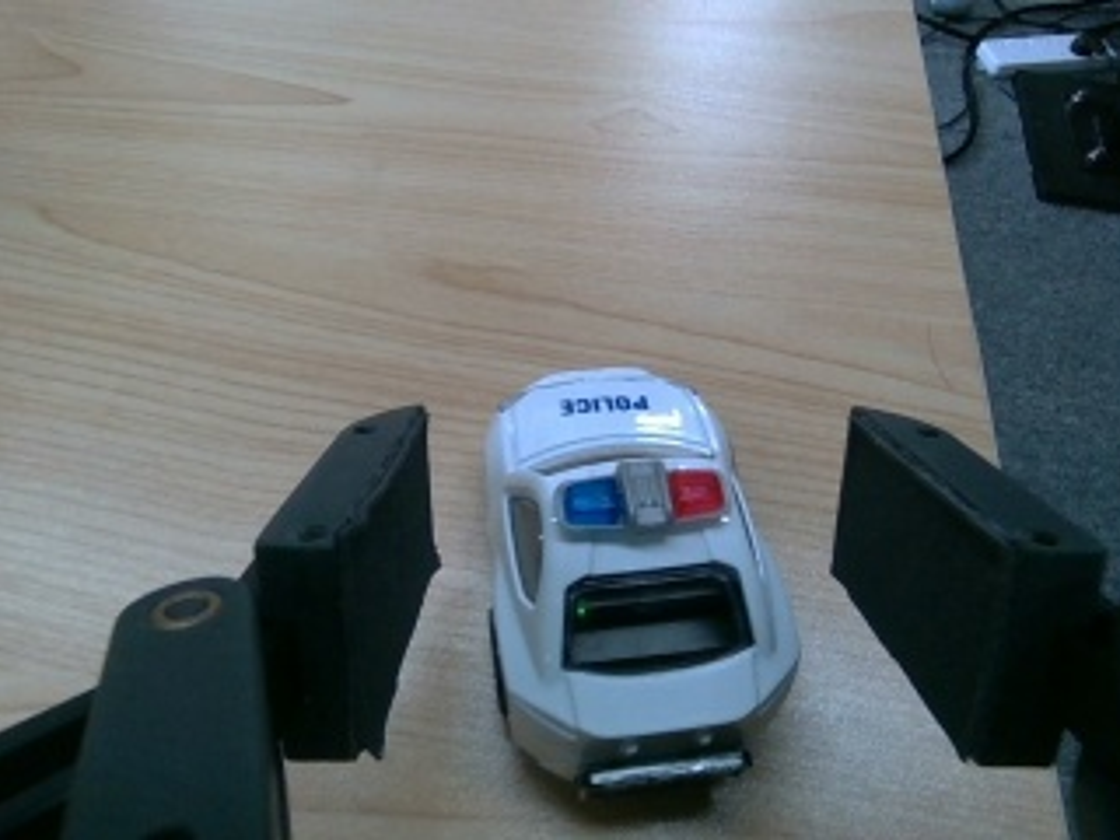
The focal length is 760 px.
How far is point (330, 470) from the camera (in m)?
0.083
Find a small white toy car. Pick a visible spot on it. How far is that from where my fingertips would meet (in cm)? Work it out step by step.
Where the fingertips would meet: at (628, 477), depth: about 11.2 cm
Small white toy car: at (638, 617), depth: about 9.8 cm
Forward = object depth - fingertip depth = 9.8 - 11.2 = -1.4 cm
Right of the fingertips: about 0.0 cm
Down from the fingertips: about 1.7 cm
Straight-line distance = sqrt(forward^2 + right^2 + down^2) = sqrt((-1.4)^2 + 0.0^2 + 1.7^2) = 2.2 cm
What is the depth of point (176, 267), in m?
0.162
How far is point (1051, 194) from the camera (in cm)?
111.4
